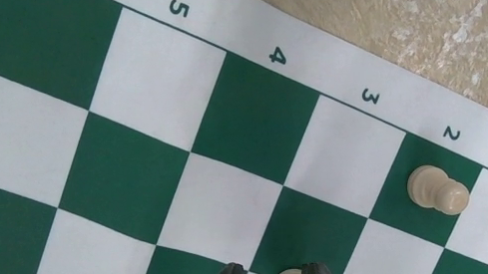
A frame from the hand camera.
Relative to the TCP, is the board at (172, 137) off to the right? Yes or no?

No.

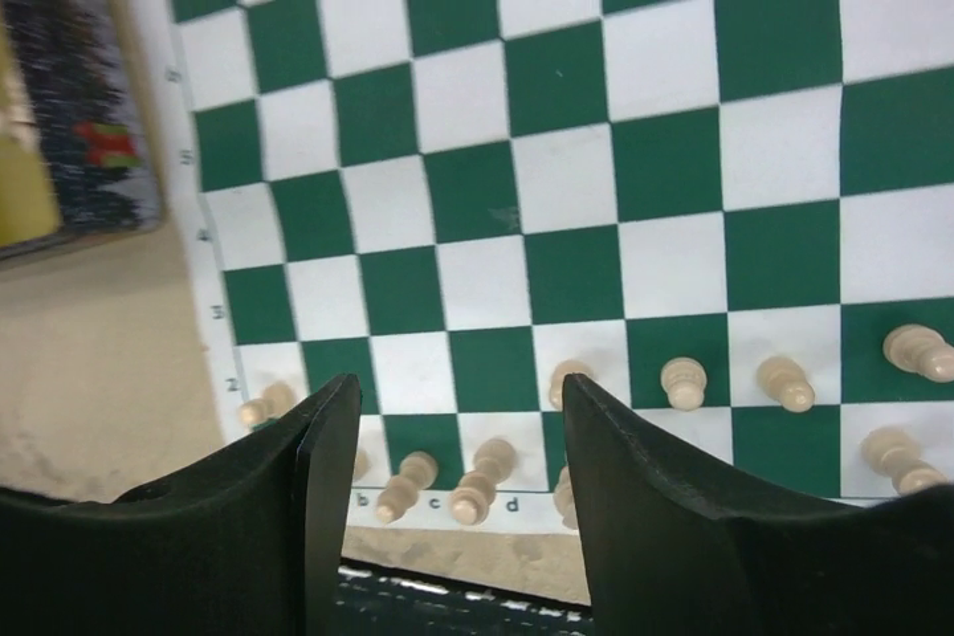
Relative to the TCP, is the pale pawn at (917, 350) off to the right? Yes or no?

Yes.

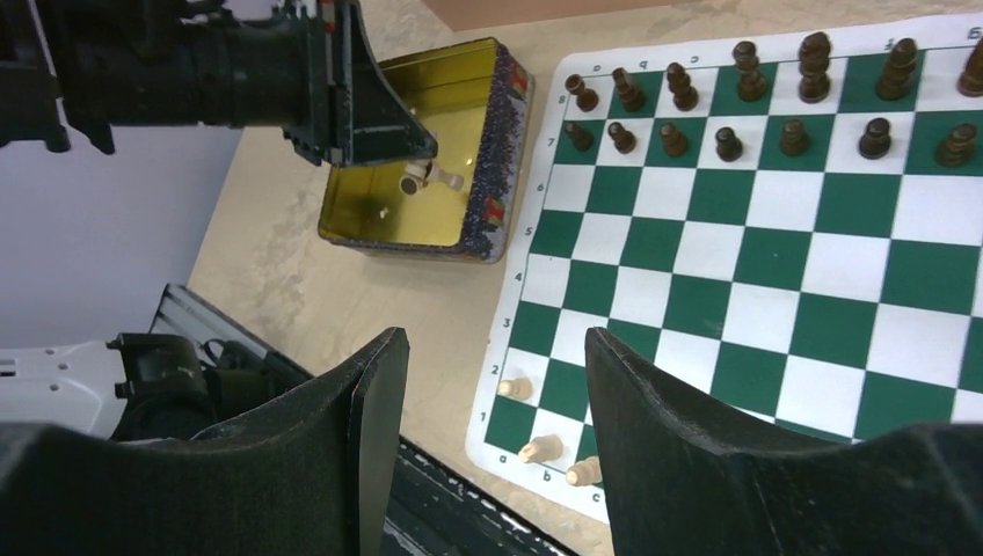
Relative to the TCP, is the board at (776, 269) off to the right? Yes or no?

Yes.

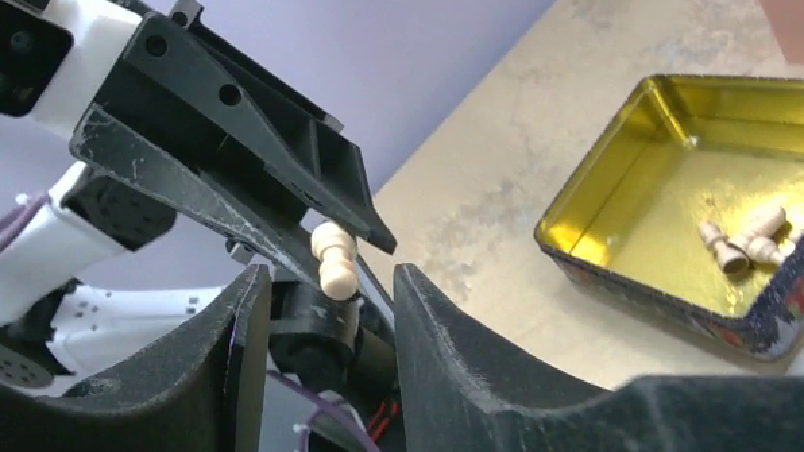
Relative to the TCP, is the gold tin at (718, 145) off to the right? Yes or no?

Yes.

